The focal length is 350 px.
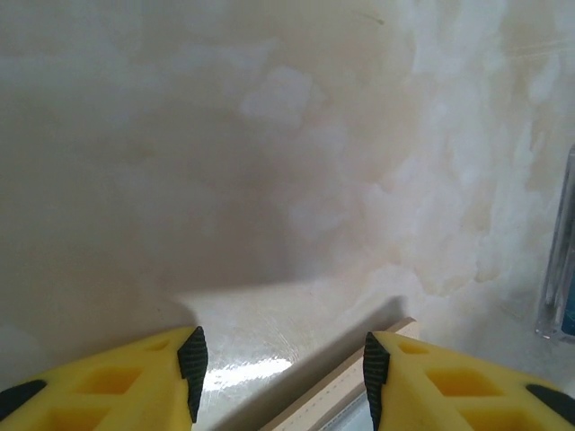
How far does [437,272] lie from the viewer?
14.0 centimetres

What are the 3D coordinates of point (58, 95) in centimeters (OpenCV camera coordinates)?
(-4.3, -2.4, 6.7)

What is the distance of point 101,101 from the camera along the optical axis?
0.071 meters

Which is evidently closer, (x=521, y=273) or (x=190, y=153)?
(x=190, y=153)

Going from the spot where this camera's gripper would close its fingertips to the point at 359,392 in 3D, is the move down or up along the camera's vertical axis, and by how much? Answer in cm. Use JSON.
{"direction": "down", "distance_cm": 3.1}

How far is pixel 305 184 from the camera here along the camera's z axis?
0.100m

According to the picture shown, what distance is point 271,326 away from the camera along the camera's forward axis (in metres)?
0.104

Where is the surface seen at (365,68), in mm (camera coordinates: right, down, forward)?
(24, -44, 102)

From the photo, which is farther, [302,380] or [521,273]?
[521,273]

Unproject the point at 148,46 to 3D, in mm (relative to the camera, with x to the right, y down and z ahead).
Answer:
(-28, -36, 73)

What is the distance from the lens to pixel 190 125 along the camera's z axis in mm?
81

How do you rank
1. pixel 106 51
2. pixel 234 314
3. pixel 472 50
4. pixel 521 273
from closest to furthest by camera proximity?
pixel 106 51
pixel 234 314
pixel 472 50
pixel 521 273

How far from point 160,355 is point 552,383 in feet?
0.878

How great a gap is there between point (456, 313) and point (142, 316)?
0.430 ft

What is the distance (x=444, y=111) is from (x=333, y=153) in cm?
5.0

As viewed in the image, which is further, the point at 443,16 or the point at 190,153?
the point at 443,16

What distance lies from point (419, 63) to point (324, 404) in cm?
11.9

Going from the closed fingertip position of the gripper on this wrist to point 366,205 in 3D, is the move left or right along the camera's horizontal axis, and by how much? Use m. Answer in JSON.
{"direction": "right", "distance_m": 0.026}

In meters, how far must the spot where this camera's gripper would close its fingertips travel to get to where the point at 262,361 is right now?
0.016

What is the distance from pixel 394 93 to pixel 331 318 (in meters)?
0.074

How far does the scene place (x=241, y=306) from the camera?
98 millimetres

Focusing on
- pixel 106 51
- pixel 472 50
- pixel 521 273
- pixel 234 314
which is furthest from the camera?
pixel 521 273

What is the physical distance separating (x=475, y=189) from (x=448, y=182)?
0.060 feet

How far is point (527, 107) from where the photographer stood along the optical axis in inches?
5.84

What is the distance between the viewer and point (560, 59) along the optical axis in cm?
15.3

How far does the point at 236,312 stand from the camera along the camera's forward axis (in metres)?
0.097

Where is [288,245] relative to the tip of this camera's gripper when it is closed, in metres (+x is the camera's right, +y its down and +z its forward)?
(0.001, -0.027, 0.008)
